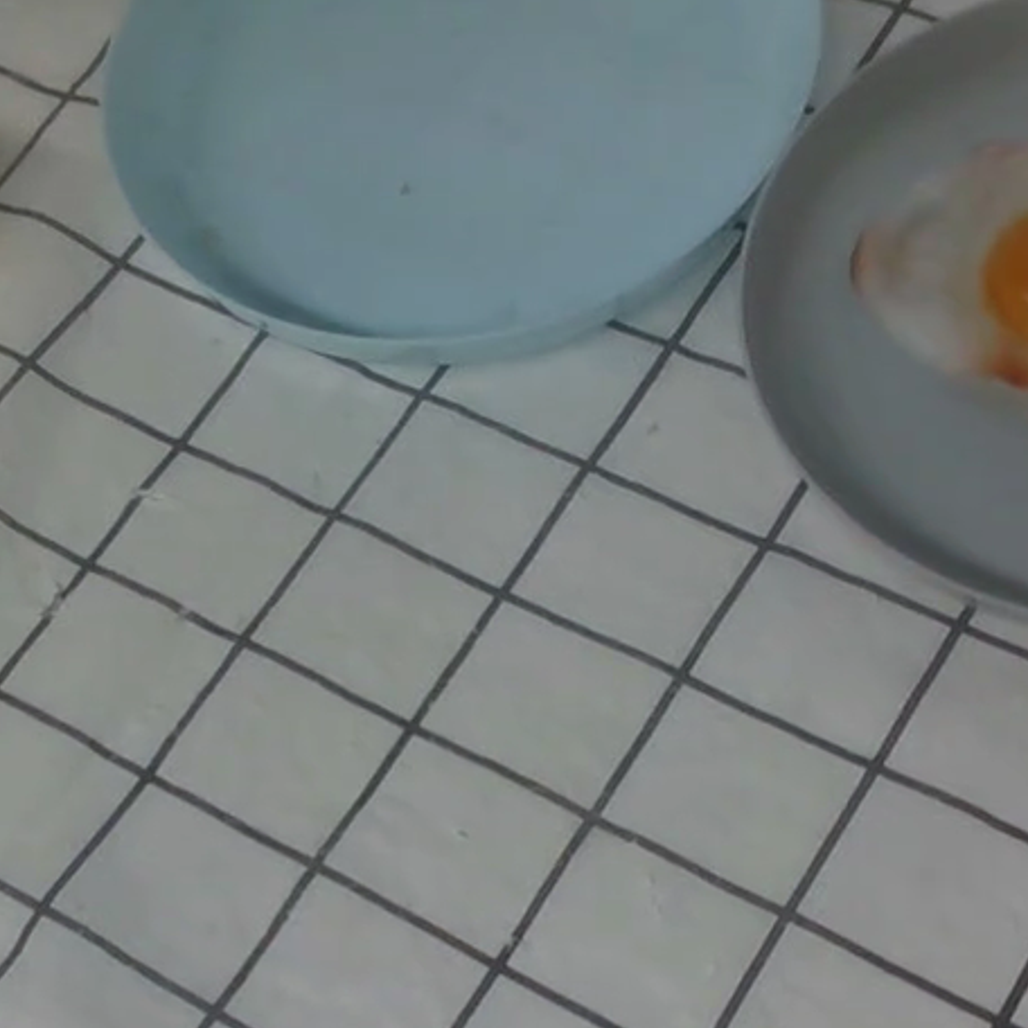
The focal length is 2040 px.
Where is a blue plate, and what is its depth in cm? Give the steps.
Location: (433, 145)
Opposite edges: (113, 161), (772, 161)
Size in pixels = 772 - 113 = 659 px
Physical size: about 17.0 cm
Depth = focal length * physical size / size in pixels = 2040 * 17.0 / 659 = 52.6 cm
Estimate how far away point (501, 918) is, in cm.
44.3
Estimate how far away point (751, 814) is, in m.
0.44
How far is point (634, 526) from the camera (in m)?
0.48
